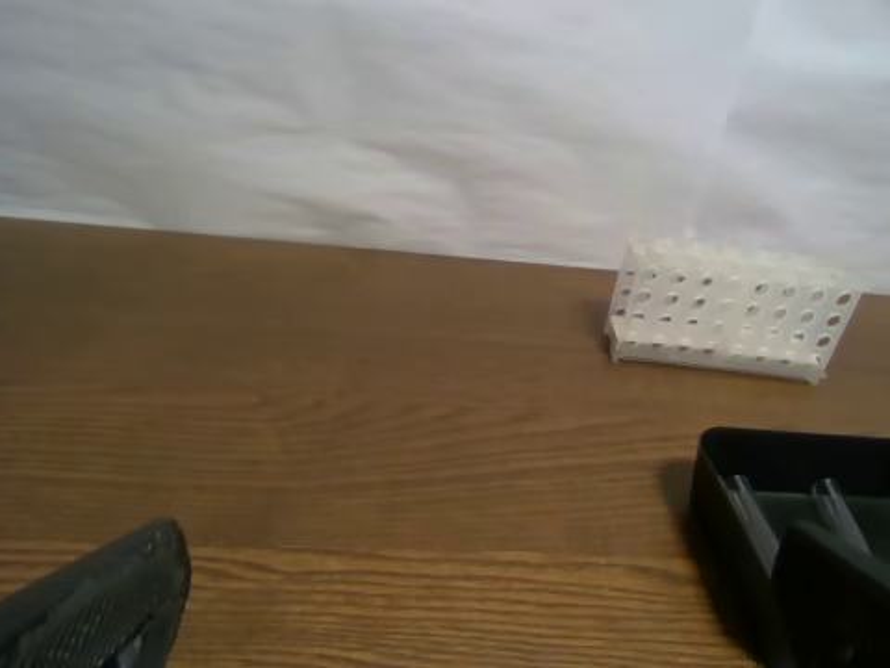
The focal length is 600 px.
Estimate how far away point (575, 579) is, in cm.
30.3
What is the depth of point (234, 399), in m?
0.393
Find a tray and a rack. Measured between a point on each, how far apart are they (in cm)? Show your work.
Tray: at (861, 520), depth ≈ 36.4 cm
Rack: at (731, 308), depth ≈ 47.6 cm
Difference across the image ≈ 13.8 cm
Depth difference = 47.6 − 36.4 = 11.2 cm
Total distance = √(difference across the image² + depth difference²) = √(13.8² + 11.2²) = 17.8 cm
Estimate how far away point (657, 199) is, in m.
0.621
